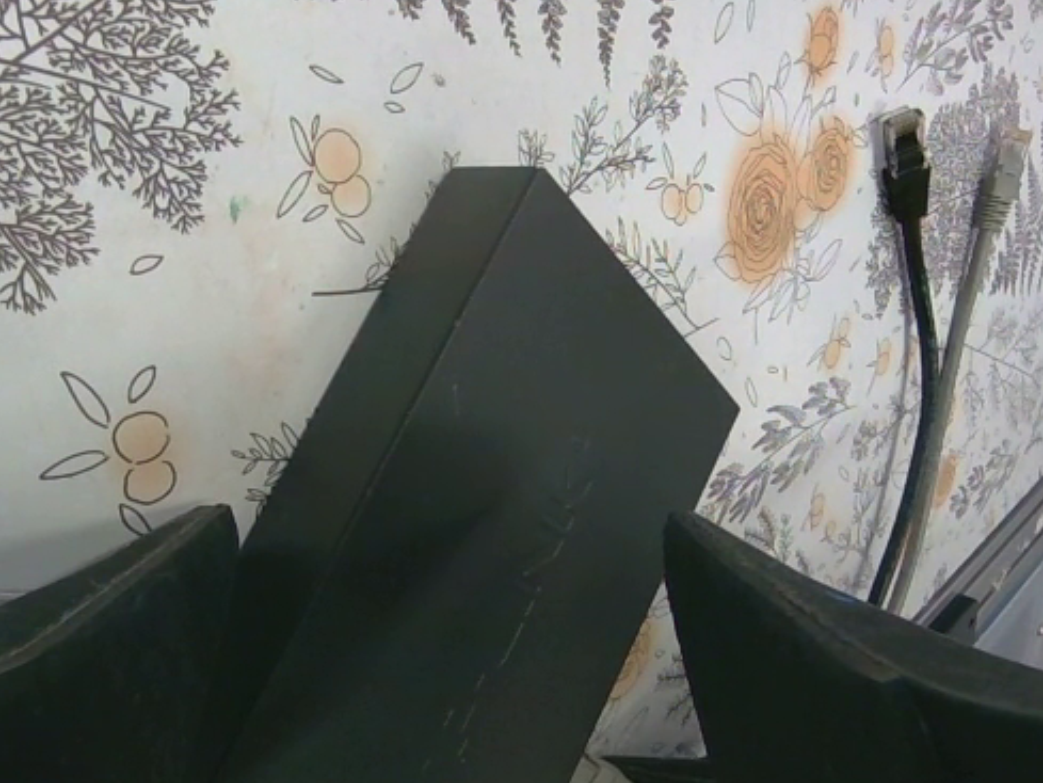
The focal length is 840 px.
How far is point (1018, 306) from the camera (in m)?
0.44
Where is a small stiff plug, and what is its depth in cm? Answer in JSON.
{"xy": [907, 169], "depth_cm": 29.3}
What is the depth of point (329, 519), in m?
0.14
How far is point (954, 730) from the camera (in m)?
0.06
